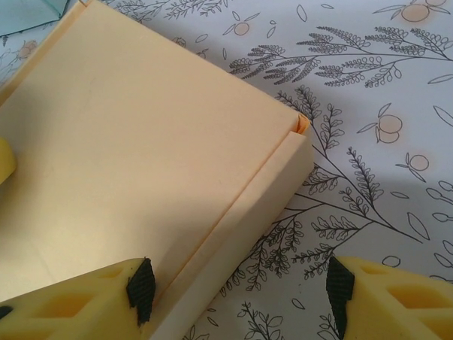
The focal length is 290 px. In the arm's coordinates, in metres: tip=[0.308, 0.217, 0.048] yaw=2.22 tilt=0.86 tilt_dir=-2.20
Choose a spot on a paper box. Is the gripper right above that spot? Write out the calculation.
Paper box: pixel (153, 156)
Going straight down, the gripper lands at: (267, 271)
Offset right in the picture ≈ -0.034 m
Offset up in the picture ≈ 0.042 m
Picture right, in the arm's axes = (cos(yaw), sin(yaw)) = (cos(2.22), sin(2.22)) = (-0.605, 0.797)
Picture up, in the arm's axes = (-sin(yaw), cos(yaw)) = (-0.797, -0.605)
Move = offset right × picture right + offset up × picture up = -0.034 × (-0.605, 0.797) + 0.042 × (-0.797, -0.605) = (-0.013, -0.053) m
New position = tip + move = (0.308, 0.217) + (-0.013, -0.053) = (0.295, 0.164) m
Length of the move = √((-0.013)² + (-0.053)²) = 0.055 m
Lined up (within 0.02 m)? 0.055 ≥ 0.02, so no
